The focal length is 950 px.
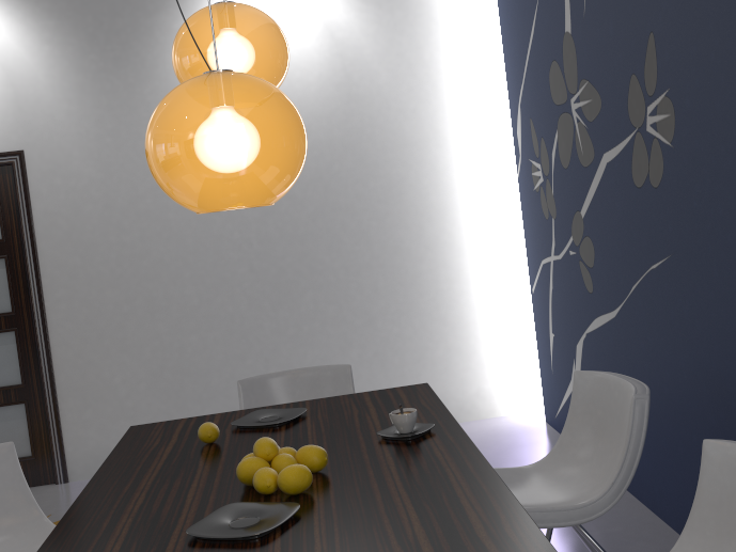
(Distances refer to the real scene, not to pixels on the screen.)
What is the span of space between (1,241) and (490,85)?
10.5 ft

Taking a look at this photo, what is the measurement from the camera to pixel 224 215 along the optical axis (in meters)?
5.98

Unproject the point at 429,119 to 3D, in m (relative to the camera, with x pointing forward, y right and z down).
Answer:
(6.04, 0.40, -1.01)

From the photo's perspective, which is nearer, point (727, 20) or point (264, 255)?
point (727, 20)

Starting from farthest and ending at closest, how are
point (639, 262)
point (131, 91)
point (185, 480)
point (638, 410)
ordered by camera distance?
1. point (131, 91)
2. point (639, 262)
3. point (638, 410)
4. point (185, 480)

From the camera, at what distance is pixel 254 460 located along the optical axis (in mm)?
2577

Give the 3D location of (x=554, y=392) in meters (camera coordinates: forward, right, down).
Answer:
(5.59, 1.11, 0.69)

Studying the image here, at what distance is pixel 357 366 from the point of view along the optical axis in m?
6.11

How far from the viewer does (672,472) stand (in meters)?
3.85

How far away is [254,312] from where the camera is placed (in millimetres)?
6036

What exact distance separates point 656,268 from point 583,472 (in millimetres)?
930

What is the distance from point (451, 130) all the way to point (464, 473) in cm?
388

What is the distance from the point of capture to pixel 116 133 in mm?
5891

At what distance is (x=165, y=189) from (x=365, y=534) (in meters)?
0.87

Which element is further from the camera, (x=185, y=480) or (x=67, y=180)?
(x=67, y=180)

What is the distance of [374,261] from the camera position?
6.07m

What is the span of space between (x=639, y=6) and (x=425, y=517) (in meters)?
2.25

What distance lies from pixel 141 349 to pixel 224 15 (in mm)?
3576

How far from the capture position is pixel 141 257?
5958mm

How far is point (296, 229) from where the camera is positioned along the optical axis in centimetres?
602

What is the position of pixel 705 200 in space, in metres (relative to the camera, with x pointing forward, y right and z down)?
(3.17, 1.15, -0.26)

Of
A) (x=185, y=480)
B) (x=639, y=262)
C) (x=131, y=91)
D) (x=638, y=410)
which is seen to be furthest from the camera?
(x=131, y=91)

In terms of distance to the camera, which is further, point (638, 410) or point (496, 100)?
point (496, 100)
